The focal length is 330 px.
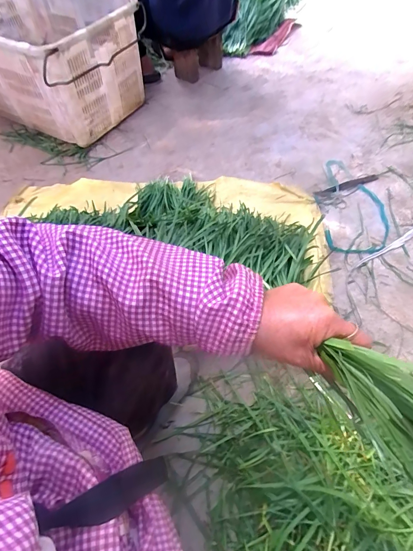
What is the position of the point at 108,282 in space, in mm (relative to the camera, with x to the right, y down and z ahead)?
(-89, 7, 295)

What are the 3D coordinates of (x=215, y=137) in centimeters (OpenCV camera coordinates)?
(3.7, -57.7, 138.0)

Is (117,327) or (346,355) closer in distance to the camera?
(346,355)

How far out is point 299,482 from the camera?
582 millimetres

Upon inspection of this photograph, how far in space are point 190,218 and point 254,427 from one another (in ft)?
1.713

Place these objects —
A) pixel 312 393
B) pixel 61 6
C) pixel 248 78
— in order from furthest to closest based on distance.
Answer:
pixel 248 78
pixel 61 6
pixel 312 393

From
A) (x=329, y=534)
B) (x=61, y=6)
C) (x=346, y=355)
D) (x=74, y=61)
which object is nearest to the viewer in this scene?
(x=346, y=355)

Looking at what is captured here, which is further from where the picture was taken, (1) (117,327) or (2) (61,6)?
(2) (61,6)

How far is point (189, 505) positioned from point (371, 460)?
1.142 feet

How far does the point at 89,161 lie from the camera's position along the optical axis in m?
1.285

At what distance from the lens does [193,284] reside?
30.2 centimetres

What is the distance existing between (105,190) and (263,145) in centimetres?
64.3

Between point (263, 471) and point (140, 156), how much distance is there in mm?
1160

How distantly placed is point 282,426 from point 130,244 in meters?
0.526

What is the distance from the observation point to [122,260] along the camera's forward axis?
31.9 cm

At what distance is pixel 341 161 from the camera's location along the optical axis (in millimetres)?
1220

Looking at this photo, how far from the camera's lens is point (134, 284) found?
30.4cm

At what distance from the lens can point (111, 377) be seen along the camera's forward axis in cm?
38.2

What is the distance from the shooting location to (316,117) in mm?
1436

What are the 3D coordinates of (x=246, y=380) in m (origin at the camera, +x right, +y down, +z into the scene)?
(0.091, 0.237, 0.736)

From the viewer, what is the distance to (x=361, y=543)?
0.531 metres

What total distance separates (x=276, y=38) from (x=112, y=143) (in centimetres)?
142.3

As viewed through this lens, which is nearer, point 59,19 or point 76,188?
point 76,188
